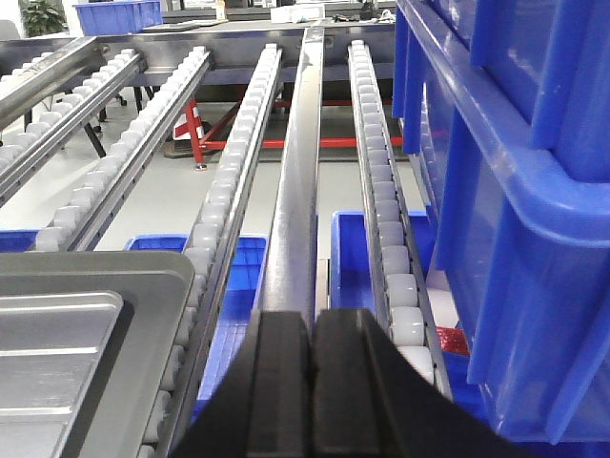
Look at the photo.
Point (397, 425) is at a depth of 69 millimeters.
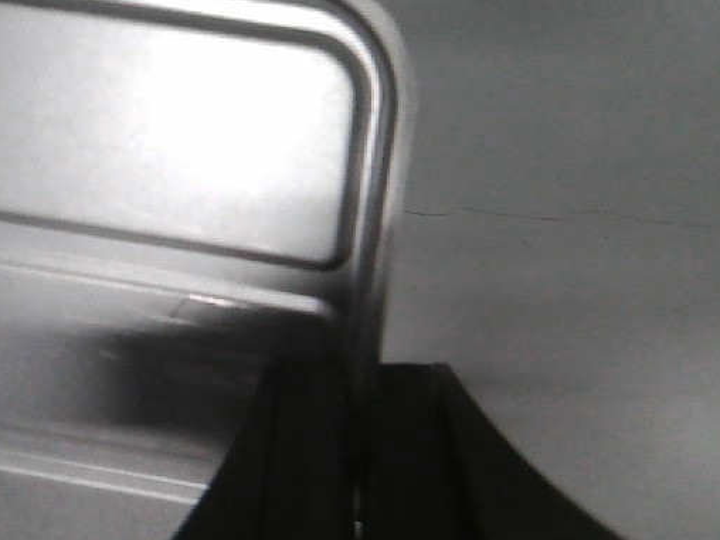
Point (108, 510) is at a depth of 136 millimeters.
